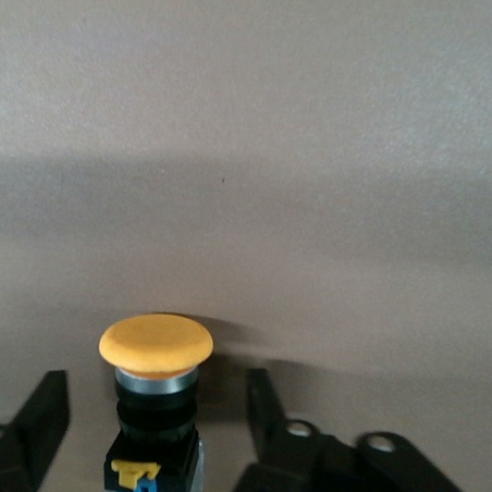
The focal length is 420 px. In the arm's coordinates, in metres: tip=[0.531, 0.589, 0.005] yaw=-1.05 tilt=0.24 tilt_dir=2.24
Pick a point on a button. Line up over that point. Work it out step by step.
Button: at (156, 344)
Where the gripper would land: (157, 385)
Offset right in the image ≈ 0.006 m
Offset up in the image ≈ 0.027 m
Image right, in the arm's axes = (cos(yaw), sin(yaw)) = (cos(-1.05), sin(-1.05)) = (0.498, -0.867)
Image up, in the arm's axes = (-sin(yaw), cos(yaw)) = (0.867, 0.498)
Move = offset right · image right + offset up · image up = 0.006 · (0.498, -0.867) + 0.027 · (0.867, 0.498) = (0.026, 0.008) m
New position = tip + move = (0.531, 0.589) + (0.026, 0.008) = (0.557, 0.597) m
Length of the move = √(0.026² + 0.008²) = 0.027 m
Lined up already (within 0.02 m)? 0.027 ≥ 0.02, so no
